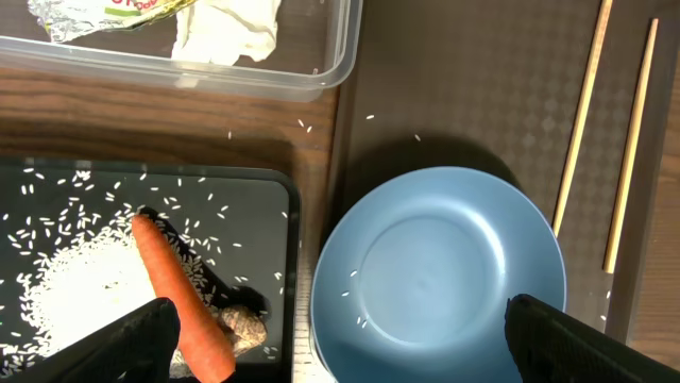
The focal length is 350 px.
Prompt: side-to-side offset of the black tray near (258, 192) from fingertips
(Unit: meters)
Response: left by 0.069

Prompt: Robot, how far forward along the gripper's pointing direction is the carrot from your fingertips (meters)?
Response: 0.097

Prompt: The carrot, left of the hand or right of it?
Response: left

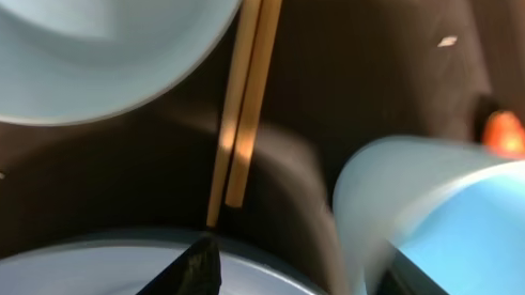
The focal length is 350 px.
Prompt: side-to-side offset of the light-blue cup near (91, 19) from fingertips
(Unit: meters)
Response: left by 0.077

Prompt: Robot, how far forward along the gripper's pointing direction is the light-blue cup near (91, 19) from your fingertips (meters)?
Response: 0.066

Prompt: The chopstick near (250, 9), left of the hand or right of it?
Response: left

